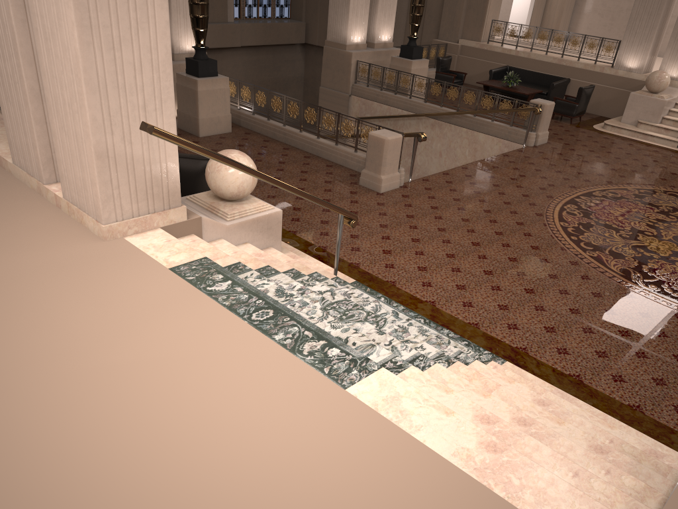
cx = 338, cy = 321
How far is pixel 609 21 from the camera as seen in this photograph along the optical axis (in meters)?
19.3

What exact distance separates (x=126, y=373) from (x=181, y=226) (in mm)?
2087

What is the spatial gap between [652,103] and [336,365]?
42.9 feet

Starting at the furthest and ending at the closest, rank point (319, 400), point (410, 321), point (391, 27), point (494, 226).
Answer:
1. point (391, 27)
2. point (494, 226)
3. point (410, 321)
4. point (319, 400)

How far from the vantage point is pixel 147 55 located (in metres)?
4.18

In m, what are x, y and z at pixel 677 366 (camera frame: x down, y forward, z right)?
(0.43, 5.49, 3.19)

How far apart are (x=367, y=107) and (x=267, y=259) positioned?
10.1 meters

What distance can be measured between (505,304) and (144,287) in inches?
150

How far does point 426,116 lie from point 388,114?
1.11 m

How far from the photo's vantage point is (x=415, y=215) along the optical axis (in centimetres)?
815

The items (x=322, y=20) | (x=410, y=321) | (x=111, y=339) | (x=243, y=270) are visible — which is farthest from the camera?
(x=322, y=20)

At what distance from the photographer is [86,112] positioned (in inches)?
160

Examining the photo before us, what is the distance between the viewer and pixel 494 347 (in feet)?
18.1

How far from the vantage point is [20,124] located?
5006 mm

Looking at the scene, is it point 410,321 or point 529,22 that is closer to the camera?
point 410,321

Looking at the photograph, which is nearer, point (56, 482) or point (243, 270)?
point (56, 482)

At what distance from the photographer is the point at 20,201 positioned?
5058 millimetres

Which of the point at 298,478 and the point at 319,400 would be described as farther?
the point at 319,400

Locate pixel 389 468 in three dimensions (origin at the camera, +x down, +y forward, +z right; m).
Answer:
(0.70, 2.80, 0.24)

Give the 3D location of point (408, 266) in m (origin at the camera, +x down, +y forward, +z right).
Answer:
(-0.64, 6.78, 0.81)

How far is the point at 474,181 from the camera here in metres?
9.58

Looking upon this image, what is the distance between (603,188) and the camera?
9.89 m

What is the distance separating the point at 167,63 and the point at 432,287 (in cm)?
347
